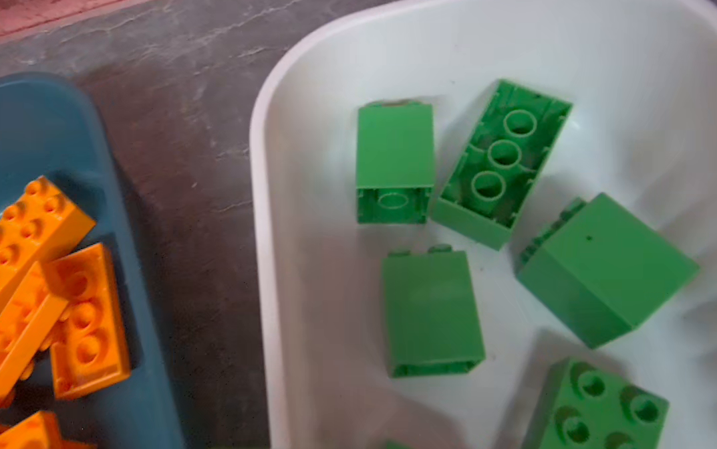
The camera sees point (88, 33) at a depth of 28.6 cm.
Of point (646, 203) and point (325, 38), the one nearer the lens is point (325, 38).
In camera coordinates, point (99, 391) has a depth of 18.7 cm.
Point (629, 223) sits 18.4 cm from the camera.
